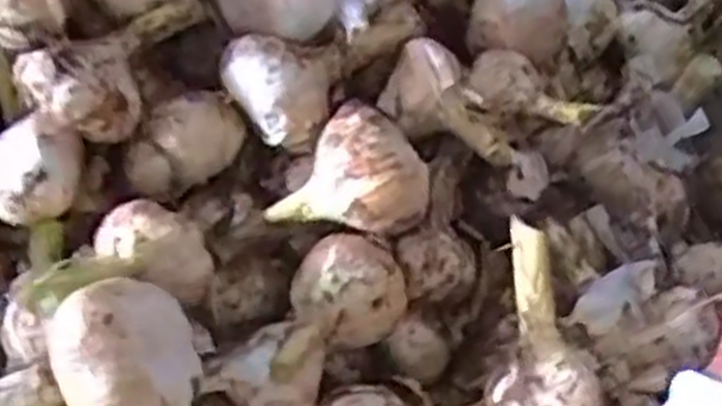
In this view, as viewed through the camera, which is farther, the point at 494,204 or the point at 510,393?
the point at 494,204

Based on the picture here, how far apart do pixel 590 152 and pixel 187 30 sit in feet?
0.716

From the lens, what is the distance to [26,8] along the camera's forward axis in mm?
387

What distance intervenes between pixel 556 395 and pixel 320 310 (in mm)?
103

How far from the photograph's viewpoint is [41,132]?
15.52 inches

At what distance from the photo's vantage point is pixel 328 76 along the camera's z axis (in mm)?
431

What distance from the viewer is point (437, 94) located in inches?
17.02

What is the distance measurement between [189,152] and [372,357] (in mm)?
125

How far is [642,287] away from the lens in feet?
1.416

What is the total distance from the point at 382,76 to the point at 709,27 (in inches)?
8.95

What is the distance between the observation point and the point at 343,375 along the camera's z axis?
1.391ft

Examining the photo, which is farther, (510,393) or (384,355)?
(384,355)

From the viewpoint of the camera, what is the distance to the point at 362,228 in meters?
0.404

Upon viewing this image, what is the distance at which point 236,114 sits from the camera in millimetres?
421

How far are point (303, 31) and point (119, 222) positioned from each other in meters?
0.125

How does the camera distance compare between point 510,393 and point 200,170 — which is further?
point 200,170

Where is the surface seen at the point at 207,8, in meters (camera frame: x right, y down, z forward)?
(-0.069, -0.088, 0.424)

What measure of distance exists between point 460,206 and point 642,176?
11.3 cm

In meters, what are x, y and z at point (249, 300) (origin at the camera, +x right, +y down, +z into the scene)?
(-0.051, 0.044, 0.421)

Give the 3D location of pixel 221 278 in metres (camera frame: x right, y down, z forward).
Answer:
(-0.062, 0.034, 0.414)

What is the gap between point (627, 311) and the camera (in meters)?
0.413
